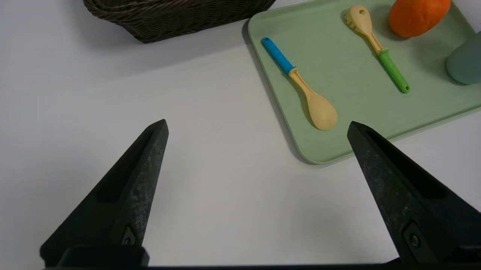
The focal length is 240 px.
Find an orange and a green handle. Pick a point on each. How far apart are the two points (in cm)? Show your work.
Orange: pixel (415, 14), depth ≈ 36.5 cm
Green handle: pixel (389, 66), depth ≈ 38.8 cm
Offset across the image ≈ 7.6 cm
Depth offset = 38.8 - 36.5 = 2.3 cm
Distance = √(offset across the image² + depth offset²) = √(7.6² + 2.3²) = 7.9 cm
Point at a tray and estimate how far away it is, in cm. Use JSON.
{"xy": [341, 70], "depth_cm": 39.0}
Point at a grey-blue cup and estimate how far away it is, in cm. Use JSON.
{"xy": [463, 64], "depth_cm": 36.9}
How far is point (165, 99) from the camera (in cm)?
36.0
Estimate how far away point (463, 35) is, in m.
0.428
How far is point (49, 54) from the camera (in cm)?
37.3
